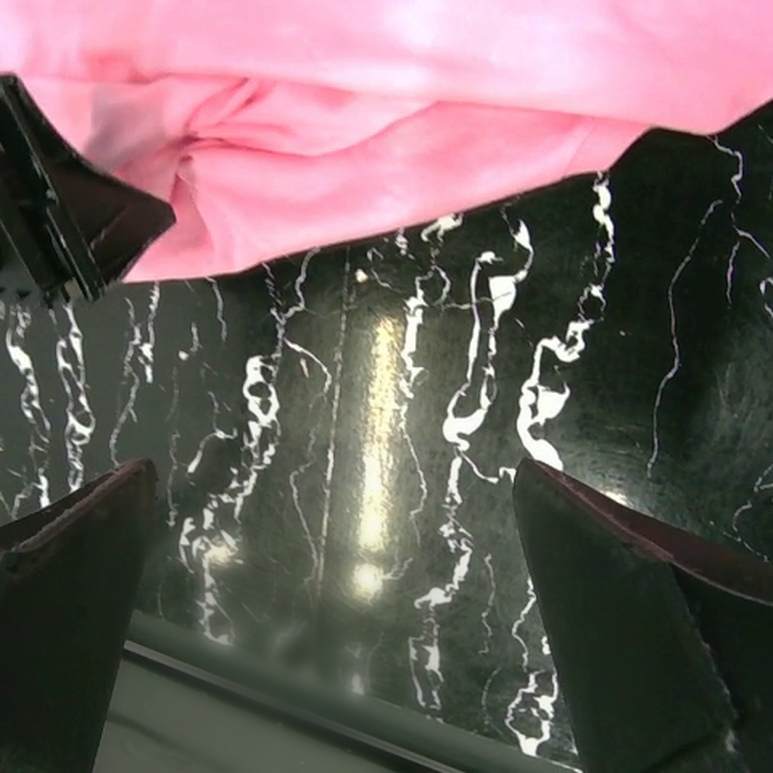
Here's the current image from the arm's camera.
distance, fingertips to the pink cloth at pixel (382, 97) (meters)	0.236
